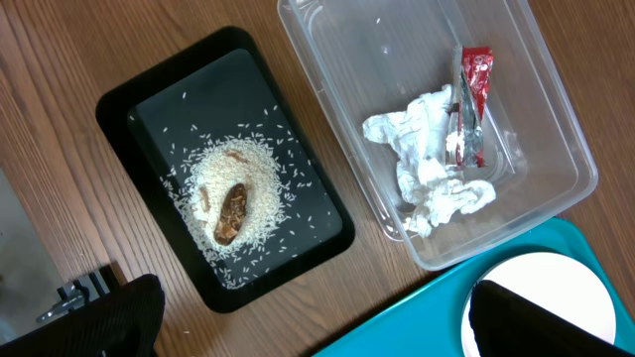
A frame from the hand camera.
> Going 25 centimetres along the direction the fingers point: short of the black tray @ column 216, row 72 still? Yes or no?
Yes
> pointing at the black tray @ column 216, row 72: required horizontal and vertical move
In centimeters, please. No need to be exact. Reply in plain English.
Needs 12 centimetres left and 2 centimetres up to point at the black tray @ column 216, row 72.
